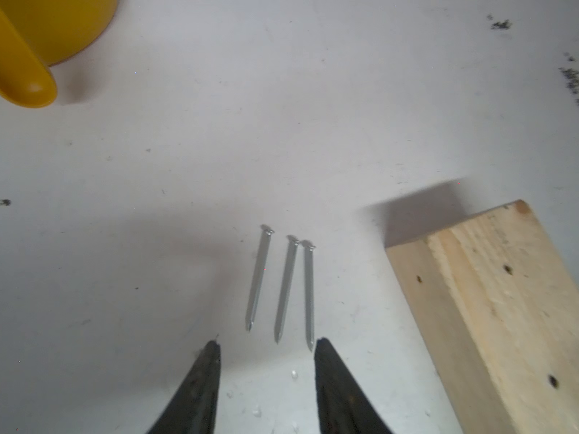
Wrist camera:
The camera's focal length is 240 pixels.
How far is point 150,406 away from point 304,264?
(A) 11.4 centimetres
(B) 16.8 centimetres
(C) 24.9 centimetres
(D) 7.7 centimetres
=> (A)
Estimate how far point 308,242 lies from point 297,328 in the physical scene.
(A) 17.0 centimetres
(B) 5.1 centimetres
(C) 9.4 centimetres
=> (B)
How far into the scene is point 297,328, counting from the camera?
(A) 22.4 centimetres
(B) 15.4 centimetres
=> (B)
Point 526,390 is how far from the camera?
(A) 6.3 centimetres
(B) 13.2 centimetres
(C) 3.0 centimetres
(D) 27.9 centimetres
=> (B)
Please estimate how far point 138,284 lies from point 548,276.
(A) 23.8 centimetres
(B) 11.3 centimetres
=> (A)
